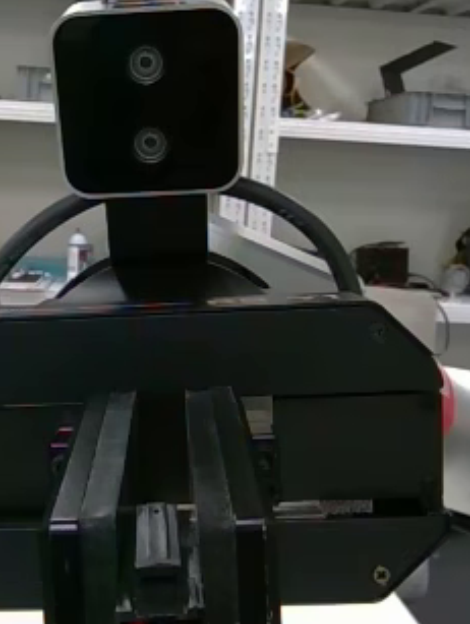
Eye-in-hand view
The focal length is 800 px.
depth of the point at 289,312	0.17 m
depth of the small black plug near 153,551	0.11 m
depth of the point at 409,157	3.28 m
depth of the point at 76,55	0.18 m
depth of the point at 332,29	3.14 m
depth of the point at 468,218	3.37 m
